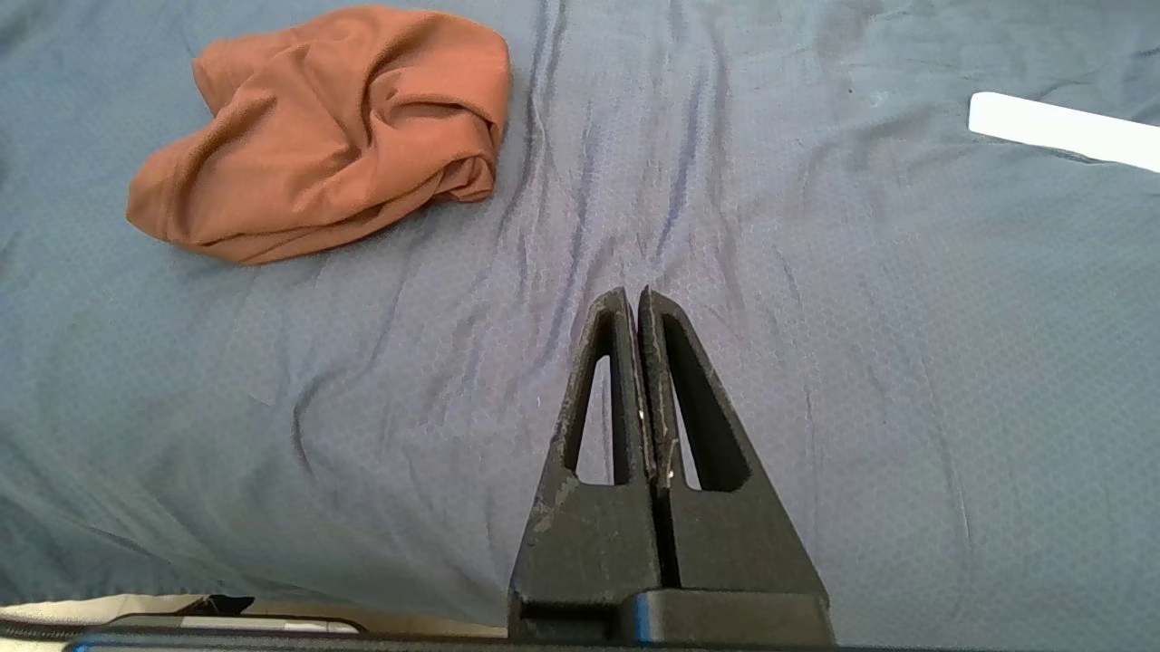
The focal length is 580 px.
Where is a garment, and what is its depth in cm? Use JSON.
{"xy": [332, 127], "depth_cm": 43.3}
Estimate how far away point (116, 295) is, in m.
0.395
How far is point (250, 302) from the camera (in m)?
0.389
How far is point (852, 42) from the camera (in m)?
0.561
